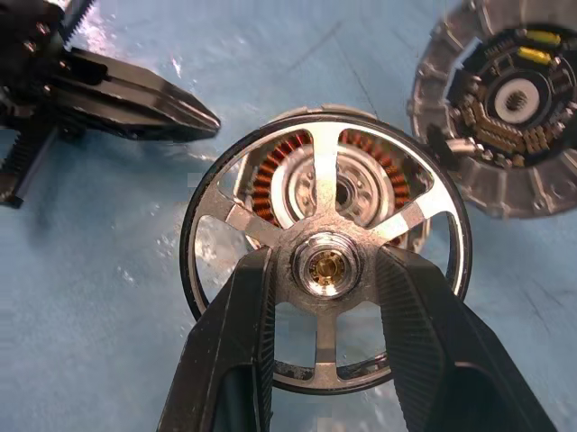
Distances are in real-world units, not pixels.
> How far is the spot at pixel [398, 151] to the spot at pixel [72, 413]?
Just about 17.8 centimetres.
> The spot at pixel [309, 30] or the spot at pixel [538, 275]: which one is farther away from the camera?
The farther one is the spot at pixel [309, 30].
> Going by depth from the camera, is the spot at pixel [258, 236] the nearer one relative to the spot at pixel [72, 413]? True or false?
true
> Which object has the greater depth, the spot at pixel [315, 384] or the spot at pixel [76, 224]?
The spot at pixel [76, 224] is the more distant one.
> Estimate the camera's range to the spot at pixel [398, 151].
10.6 centimetres, roughly.
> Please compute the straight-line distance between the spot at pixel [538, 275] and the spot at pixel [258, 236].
Somewhere around 18.1 centimetres.
